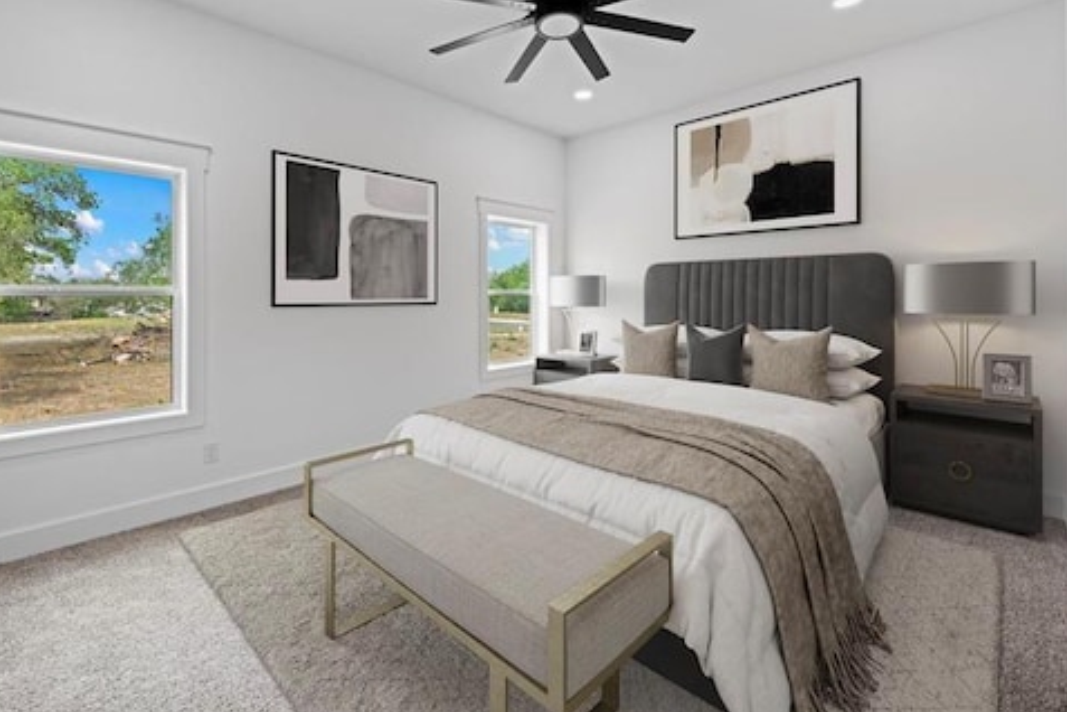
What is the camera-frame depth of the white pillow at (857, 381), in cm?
317.3
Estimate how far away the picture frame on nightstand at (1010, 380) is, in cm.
292.4
